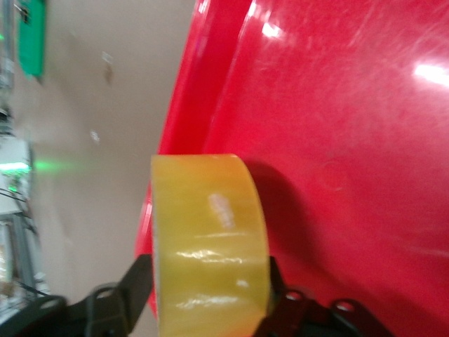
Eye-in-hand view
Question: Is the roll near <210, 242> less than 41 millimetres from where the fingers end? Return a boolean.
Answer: false

